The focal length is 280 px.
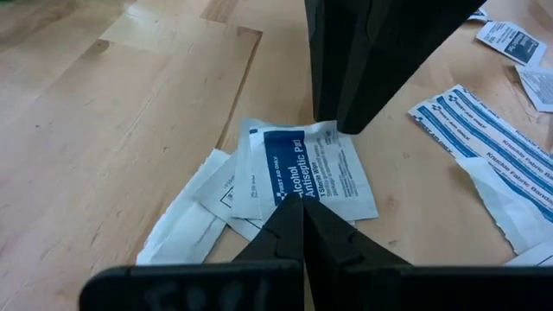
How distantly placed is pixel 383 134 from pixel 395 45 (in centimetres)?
5.8

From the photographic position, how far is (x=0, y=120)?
4.63 inches

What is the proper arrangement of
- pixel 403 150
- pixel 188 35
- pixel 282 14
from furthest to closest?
pixel 282 14
pixel 188 35
pixel 403 150

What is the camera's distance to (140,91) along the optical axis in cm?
13.9

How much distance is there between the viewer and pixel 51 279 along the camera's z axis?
3.44 inches

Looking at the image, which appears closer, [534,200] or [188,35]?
[534,200]

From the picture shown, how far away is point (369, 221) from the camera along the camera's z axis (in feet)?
0.379

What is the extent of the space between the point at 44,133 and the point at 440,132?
19.1 centimetres

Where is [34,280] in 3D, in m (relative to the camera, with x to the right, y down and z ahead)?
(-0.076, 0.038, 0.086)

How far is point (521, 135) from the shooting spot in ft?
0.531

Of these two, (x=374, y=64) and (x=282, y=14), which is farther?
(x=282, y=14)

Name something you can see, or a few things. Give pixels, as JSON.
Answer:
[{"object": "dark-blue band", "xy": [298, 174]}]

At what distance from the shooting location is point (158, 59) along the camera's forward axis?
15.4 centimetres

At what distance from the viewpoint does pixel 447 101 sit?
16.9 centimetres

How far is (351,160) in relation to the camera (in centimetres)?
13.1

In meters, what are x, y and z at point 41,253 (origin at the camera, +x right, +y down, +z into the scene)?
(-0.078, 0.031, 0.091)

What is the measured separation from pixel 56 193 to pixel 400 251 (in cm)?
13.3

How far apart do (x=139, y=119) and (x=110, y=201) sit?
1.65 inches
